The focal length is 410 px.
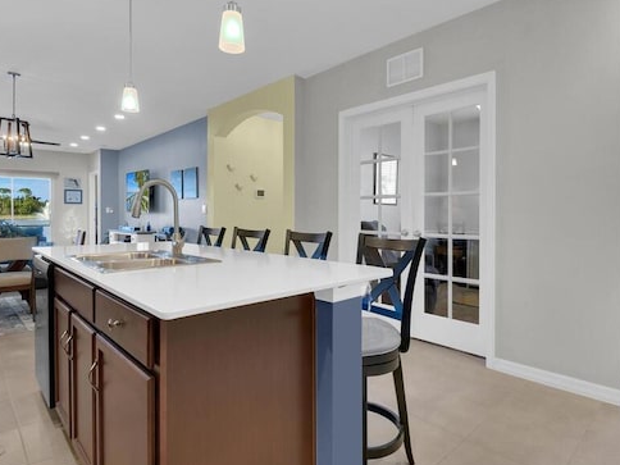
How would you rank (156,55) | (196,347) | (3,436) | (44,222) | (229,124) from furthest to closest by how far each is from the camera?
1. (44,222)
2. (229,124)
3. (156,55)
4. (3,436)
5. (196,347)

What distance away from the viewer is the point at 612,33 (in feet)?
7.57

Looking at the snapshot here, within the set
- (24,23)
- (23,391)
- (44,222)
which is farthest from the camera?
(44,222)

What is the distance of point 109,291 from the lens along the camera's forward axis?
1290 millimetres

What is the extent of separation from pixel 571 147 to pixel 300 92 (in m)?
2.70

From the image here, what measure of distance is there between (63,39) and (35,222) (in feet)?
26.4

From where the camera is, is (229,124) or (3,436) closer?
(3,436)

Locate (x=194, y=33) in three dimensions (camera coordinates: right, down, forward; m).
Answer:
(-0.97, -1.66, 3.33)

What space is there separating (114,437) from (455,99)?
9.92ft

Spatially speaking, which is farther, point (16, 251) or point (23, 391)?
point (16, 251)

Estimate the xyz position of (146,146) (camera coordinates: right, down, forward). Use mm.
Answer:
(-3156, -1666, 7814)

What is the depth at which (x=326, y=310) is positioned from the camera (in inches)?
53.0

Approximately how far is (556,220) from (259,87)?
3.49 metres

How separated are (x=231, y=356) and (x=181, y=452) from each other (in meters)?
0.26

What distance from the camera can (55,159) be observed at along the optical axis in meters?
9.57

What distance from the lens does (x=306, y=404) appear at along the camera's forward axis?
137 cm

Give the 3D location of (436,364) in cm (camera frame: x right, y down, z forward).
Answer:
(90, 93, 295)

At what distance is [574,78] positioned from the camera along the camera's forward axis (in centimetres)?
246

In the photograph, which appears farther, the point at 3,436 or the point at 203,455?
the point at 3,436

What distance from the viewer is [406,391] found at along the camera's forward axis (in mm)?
2516

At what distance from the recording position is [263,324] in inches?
48.4

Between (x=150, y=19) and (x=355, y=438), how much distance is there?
3.19 m

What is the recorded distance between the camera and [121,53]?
3741 millimetres
